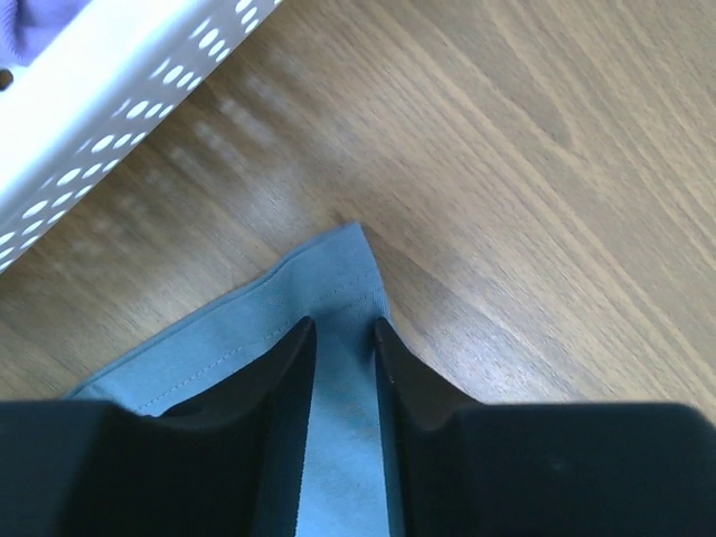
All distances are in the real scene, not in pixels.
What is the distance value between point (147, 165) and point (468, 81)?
0.108 metres

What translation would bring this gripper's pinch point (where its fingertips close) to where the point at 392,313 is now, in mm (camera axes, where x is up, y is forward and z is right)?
(5, 5, 17)

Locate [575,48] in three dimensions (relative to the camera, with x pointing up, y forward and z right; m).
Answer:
(0.073, 0.140, 0.070)

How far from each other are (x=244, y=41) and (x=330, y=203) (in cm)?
5.6

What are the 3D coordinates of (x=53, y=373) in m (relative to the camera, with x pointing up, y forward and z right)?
(-0.035, 0.153, -0.109)

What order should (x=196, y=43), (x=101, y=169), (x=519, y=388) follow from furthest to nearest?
(x=519, y=388) > (x=101, y=169) > (x=196, y=43)

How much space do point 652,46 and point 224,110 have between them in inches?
5.53

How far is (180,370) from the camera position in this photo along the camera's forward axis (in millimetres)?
154

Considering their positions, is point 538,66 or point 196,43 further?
point 538,66

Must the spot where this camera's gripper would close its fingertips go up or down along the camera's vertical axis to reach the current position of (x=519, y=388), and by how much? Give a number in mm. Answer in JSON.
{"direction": "down", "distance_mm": 24}

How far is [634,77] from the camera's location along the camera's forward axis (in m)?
0.143

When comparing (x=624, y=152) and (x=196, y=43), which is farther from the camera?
(x=624, y=152)

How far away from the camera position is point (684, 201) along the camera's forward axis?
151mm

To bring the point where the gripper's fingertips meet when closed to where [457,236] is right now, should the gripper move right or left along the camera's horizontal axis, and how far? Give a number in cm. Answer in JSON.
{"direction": "right", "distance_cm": 3.9}

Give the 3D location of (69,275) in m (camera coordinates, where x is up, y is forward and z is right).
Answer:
(-0.001, 0.147, -0.098)

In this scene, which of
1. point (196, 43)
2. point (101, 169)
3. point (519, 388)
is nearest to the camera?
point (196, 43)

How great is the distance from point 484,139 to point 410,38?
4.0 centimetres

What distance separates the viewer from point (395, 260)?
151mm

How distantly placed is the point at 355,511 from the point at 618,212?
0.481 feet

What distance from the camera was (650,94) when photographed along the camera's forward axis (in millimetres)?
144

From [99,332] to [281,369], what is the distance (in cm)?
9.0

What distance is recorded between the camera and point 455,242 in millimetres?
150

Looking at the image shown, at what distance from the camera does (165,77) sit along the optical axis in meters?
0.095

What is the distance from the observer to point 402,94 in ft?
0.462

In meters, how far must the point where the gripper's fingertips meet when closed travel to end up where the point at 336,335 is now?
0.006

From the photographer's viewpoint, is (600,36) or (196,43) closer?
(196,43)

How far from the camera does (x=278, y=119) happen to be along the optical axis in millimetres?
140
